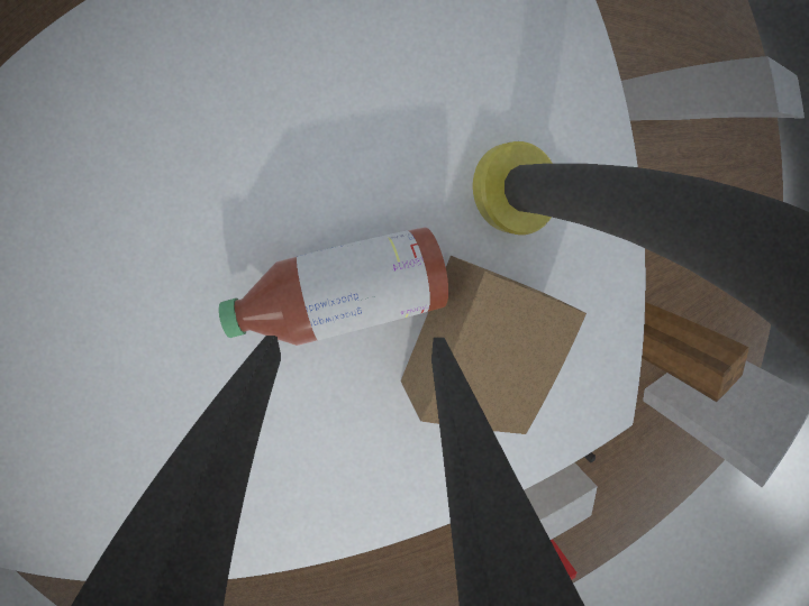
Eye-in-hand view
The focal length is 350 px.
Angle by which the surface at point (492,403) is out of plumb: 90°
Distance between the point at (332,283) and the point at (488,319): 122 mm
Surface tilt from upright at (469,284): 0°
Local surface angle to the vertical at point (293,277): 45°
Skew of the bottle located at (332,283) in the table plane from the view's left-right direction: 10°
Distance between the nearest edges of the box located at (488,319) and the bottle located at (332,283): 8 mm
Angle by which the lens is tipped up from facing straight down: 22°
